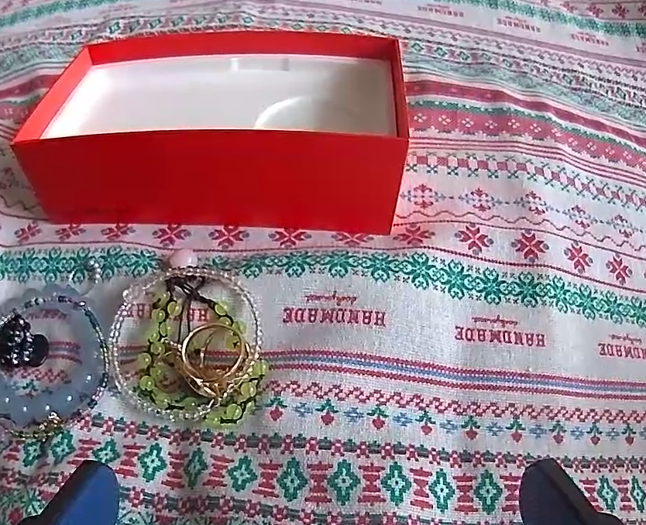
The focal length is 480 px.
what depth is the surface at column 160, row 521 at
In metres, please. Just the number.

0.138

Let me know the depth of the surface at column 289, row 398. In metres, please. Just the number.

0.171

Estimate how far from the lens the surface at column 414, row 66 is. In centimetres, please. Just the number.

30.1

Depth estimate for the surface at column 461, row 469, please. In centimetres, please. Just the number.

15.6

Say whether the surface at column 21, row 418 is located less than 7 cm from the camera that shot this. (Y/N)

N

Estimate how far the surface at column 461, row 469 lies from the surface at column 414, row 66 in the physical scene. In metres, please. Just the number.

0.254

